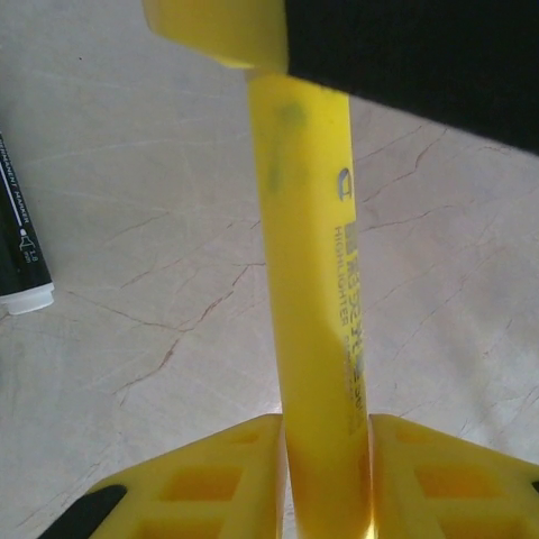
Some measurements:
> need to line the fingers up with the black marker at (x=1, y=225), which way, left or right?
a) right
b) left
b
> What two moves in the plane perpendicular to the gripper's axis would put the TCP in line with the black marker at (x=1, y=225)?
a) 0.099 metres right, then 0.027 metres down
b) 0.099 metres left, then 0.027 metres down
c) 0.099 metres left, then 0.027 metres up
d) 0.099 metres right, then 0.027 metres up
c
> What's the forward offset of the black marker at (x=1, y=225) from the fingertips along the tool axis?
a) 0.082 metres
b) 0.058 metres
b
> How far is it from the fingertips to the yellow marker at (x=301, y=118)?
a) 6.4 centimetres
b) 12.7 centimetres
a
